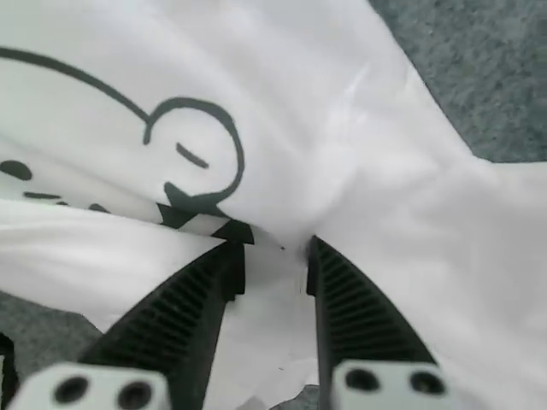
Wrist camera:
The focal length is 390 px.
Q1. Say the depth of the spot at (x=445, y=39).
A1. 11.5 cm

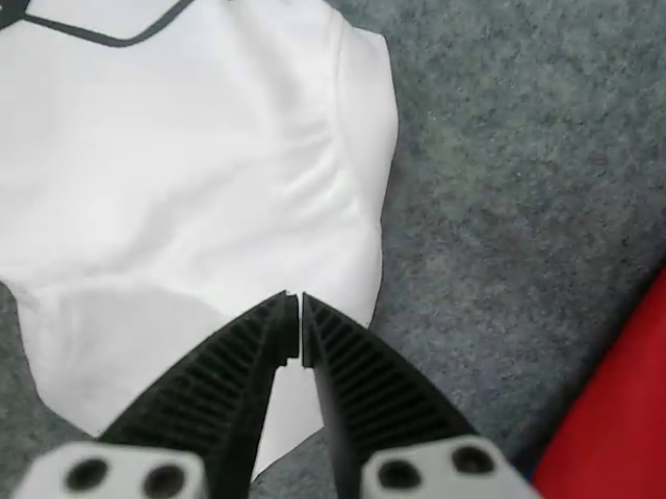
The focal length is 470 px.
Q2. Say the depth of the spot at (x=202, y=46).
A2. 16.8 cm

